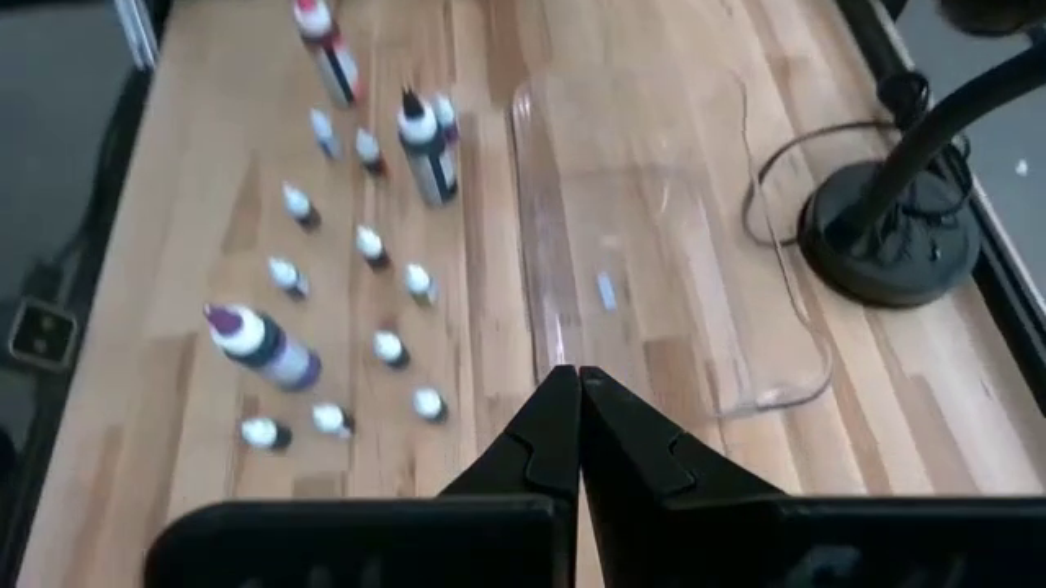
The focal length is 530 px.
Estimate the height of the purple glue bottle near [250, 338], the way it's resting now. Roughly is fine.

11 centimetres

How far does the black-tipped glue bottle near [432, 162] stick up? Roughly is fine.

10 centimetres

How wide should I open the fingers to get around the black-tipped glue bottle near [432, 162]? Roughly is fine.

3 centimetres

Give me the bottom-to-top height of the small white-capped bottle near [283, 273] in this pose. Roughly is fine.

4 centimetres

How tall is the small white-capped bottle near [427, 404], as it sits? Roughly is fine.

3 centimetres

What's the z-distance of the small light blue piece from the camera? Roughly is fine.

43 centimetres

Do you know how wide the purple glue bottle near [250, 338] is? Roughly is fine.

3 centimetres

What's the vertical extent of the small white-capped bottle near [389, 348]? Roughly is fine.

4 centimetres

